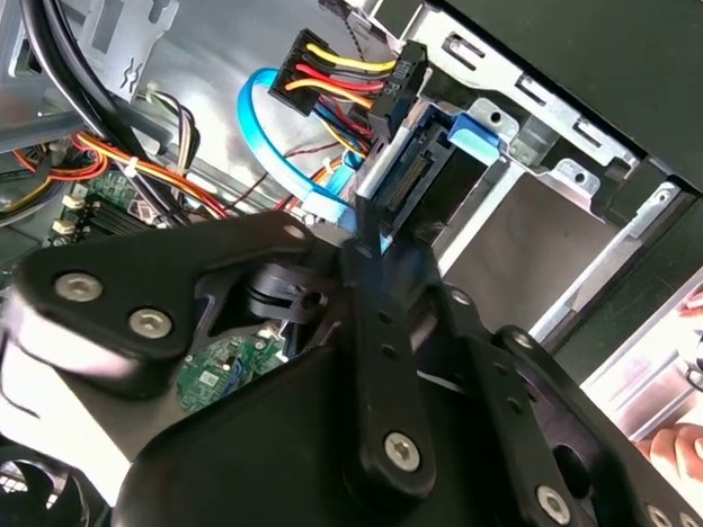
estimated depth of the surface at (417, 107) (centimeters): 15.1
foreground pick, the surface at (304, 95) vs the surface at (411, 422): surface at (411, 422)
distance from camera to the surface at (180, 67) (centimeters): 28.2
estimated depth of the surface at (598, 288) (centimeters): 15.1
the surface at (420, 173) camera range (centimeters): 15.4
